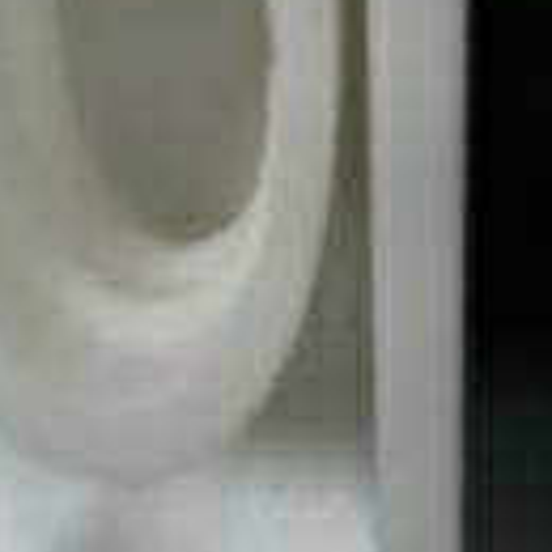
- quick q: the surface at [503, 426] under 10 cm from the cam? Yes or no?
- yes
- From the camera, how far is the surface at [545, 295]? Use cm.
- 8.2 cm
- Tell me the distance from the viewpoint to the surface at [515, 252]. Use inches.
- 3.2 in
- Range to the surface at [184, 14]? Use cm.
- 7.9 cm
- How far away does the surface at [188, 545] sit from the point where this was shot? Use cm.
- 9.2 cm
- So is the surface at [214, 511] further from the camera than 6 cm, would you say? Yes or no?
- yes
